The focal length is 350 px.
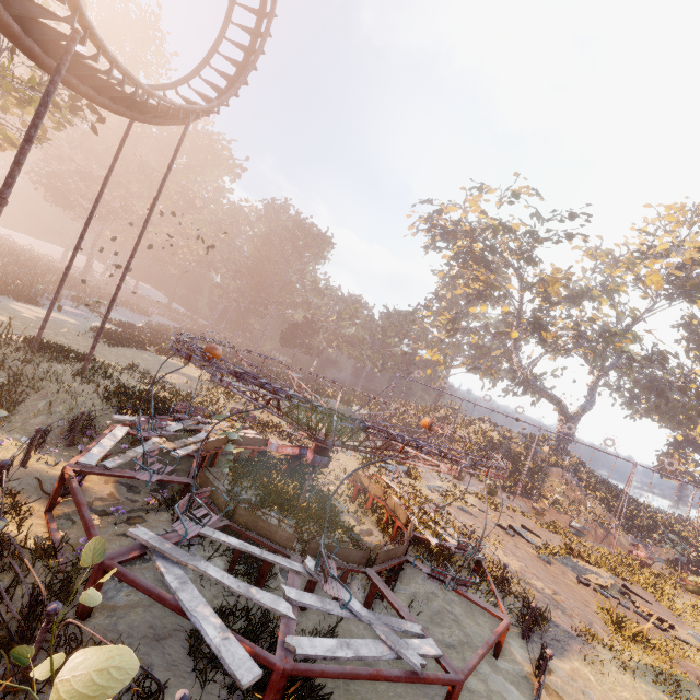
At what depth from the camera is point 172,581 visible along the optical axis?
5492mm

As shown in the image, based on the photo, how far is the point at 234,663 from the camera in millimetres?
4531

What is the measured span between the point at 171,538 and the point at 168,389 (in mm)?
13493

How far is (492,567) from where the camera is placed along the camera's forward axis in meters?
11.8

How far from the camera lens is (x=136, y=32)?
51.2 metres

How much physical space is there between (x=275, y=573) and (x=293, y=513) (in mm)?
2798

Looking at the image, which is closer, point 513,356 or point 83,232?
point 83,232

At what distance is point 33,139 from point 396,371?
6227 centimetres

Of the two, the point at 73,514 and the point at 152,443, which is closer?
the point at 73,514

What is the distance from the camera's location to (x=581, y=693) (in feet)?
26.3

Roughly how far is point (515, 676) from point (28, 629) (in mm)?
9296

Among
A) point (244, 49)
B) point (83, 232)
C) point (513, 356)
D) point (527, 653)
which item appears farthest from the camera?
point (513, 356)

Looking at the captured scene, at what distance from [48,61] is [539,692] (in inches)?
662

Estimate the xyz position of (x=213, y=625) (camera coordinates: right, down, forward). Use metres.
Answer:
(-1.94, 3.91, 4.98)

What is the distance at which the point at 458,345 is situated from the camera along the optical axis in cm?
5703

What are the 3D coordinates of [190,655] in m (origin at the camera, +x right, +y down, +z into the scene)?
(-2.49, 4.78, 5.48)

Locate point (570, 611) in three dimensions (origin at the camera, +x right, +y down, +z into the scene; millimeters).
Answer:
(7261, 8630, 11531)

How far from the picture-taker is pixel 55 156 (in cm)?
4944

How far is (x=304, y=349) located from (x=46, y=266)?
3511 centimetres

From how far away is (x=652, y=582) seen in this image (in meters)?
18.2

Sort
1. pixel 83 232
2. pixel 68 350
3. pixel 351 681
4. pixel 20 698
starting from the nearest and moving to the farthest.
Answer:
pixel 20 698, pixel 351 681, pixel 83 232, pixel 68 350

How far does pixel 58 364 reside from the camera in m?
14.0

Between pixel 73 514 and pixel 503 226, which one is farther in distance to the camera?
pixel 503 226
